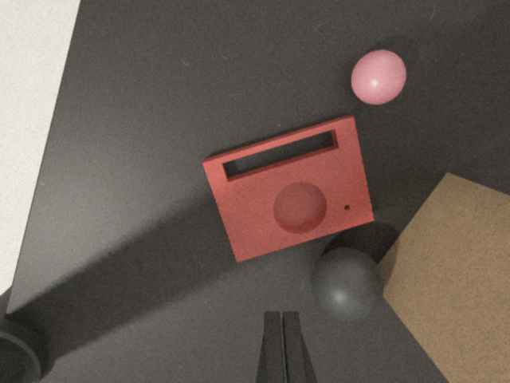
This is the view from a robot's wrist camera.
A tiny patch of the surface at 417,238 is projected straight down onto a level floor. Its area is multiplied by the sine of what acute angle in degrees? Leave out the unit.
0

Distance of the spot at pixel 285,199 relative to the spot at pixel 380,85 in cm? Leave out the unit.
12.8

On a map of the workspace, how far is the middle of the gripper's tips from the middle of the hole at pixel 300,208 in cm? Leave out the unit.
5.4

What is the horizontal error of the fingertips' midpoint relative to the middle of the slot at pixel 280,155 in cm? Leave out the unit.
4.0

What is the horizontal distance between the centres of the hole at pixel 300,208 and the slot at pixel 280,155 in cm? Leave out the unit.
5.3

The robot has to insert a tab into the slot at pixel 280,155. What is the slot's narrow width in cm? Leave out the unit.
1.8

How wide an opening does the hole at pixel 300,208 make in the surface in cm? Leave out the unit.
5.1

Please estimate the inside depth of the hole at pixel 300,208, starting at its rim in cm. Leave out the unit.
1.2

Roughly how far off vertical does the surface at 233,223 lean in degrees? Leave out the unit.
90

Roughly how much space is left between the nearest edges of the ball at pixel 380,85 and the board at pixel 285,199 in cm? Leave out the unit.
1.5

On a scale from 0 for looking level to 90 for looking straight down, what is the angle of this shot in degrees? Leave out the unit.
73

